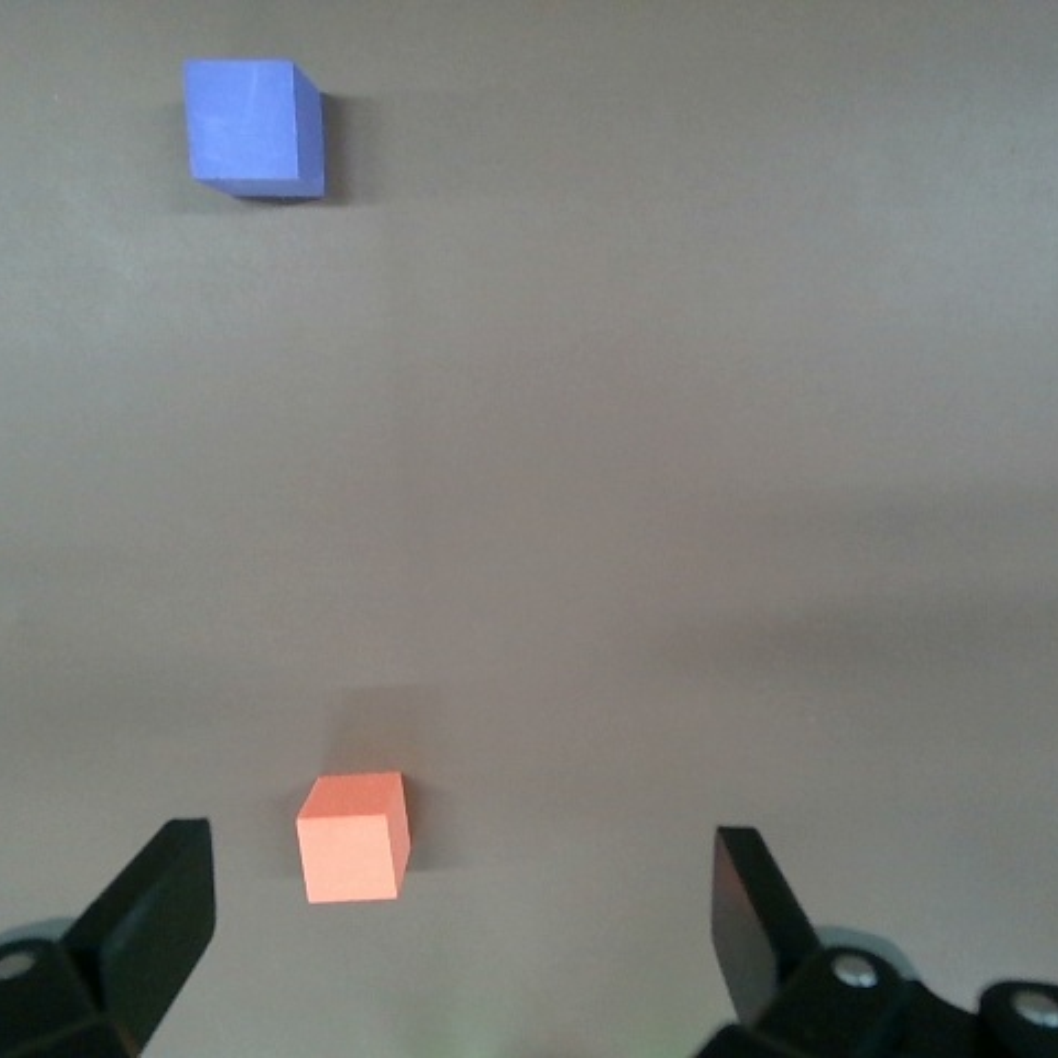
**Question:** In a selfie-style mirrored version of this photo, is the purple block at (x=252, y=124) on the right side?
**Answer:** yes

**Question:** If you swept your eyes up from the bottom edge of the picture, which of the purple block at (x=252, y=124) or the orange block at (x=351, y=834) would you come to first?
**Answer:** the orange block

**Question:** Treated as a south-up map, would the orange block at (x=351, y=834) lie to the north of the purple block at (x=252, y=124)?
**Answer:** yes

